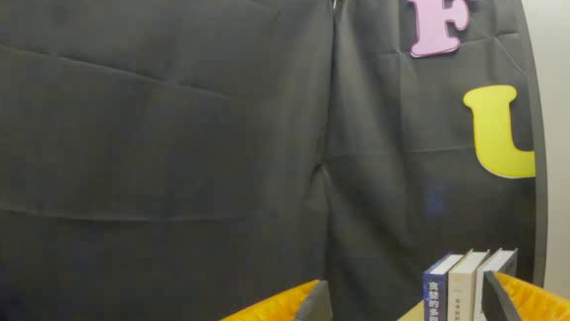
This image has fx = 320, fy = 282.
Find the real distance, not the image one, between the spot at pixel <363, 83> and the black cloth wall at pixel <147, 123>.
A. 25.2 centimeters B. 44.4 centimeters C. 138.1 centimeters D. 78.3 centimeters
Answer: D
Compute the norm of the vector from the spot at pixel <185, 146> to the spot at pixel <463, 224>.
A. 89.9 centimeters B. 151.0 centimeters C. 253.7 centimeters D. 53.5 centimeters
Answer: A
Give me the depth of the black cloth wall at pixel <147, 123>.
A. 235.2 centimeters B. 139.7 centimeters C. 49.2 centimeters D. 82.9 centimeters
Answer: D
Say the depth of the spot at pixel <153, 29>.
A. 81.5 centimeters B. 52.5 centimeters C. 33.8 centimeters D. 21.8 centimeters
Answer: A
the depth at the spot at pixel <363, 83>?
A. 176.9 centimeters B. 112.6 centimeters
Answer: B
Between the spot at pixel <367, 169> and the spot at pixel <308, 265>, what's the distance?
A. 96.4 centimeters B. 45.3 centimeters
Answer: B
